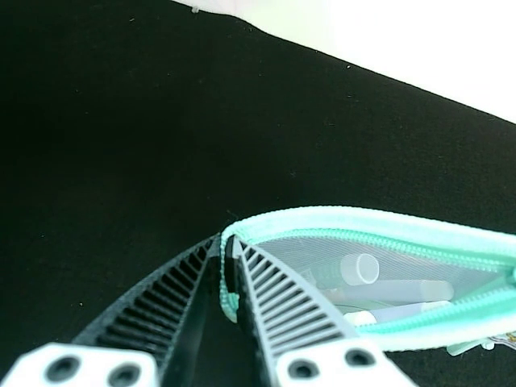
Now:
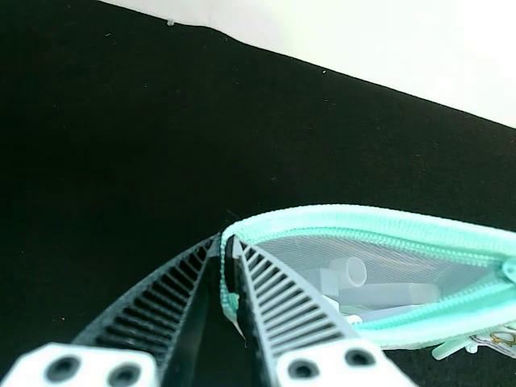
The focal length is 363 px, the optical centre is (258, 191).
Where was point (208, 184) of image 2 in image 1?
[227, 176]
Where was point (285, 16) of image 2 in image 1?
[311, 9]
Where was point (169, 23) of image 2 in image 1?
[194, 10]
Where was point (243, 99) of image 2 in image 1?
[266, 92]
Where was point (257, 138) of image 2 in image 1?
[278, 132]
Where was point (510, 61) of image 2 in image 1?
out of view
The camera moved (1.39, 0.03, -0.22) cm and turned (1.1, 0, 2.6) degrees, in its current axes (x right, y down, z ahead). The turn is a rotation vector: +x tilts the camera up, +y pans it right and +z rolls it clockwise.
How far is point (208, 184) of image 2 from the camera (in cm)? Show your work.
Same point in image 1: (227, 176)
Lens distortion: small
With the camera's turn undone = (227, 176) rotated by (-1.1, 0, -2.6) degrees = (227, 184)
Disparity in x = 227 - 208 = 19 px
Pixels from centre = 227 - 258 = -31 px
Depth = (focal length * move right - pixels from centre * move ahead) / disparity = (363 * 1.39 - (-31) * (-0.22)) / 19 = (504.57 - 6.82) / 19 = 497.75 / 19 = 26.2 cm
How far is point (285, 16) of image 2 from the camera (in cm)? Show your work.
Same point in image 1: (311, 9)
Lens distortion: small
With the camera's turn undone = (311, 9) rotated by (-1.1, 0, -2.6) degrees = (302, 15)
Disparity in x = 302 - 285 = 17 px
Pixels from centre = 302 - 258 = 44 px
Depth = (focal length * move right - pixels from centre * move ahead) / disparity = (363 * 1.39 - 44 * (-0.22)) / 17 = (504.57 - (-9.68)) / 17 = 514.25 / 17 = 30.2 cm
